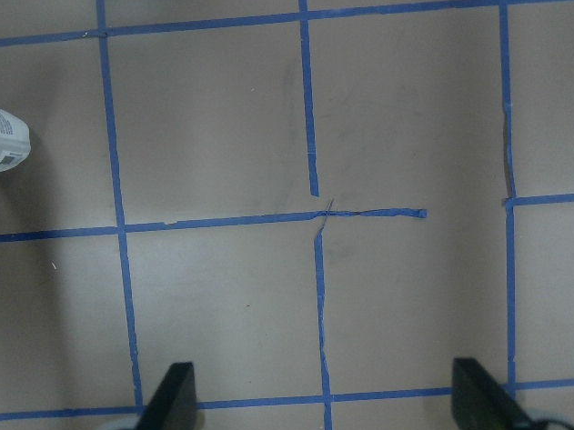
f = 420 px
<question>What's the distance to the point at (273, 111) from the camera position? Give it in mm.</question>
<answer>512 millimeters</answer>
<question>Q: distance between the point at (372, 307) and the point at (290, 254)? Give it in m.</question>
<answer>0.124 meters</answer>
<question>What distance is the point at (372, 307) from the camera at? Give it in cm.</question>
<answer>53.1 centimeters</answer>
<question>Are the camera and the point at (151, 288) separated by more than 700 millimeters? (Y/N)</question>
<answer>N</answer>
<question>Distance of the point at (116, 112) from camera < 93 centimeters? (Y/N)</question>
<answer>Y</answer>
